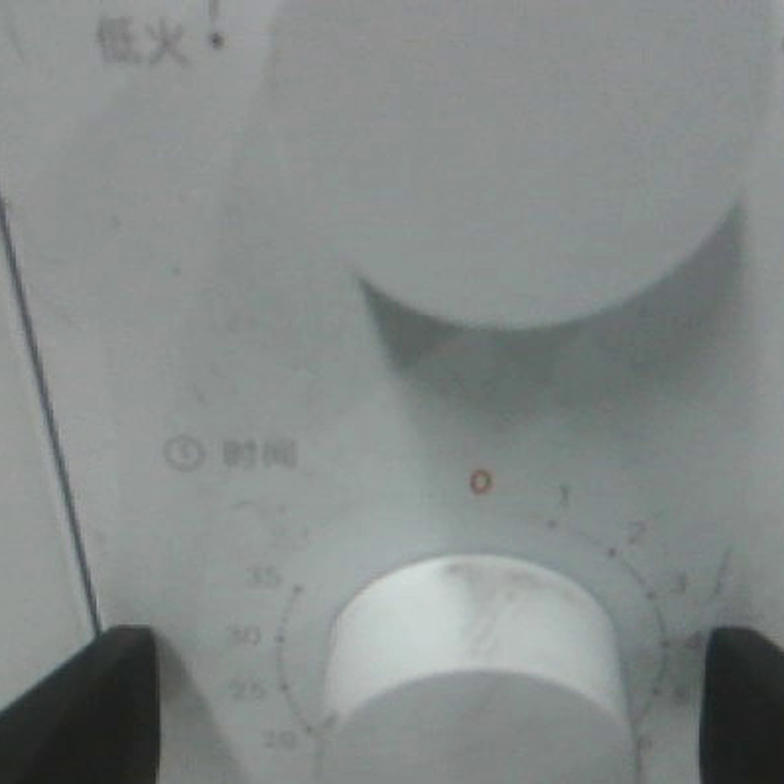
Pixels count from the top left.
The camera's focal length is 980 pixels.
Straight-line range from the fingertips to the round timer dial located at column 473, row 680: 1.8 cm.
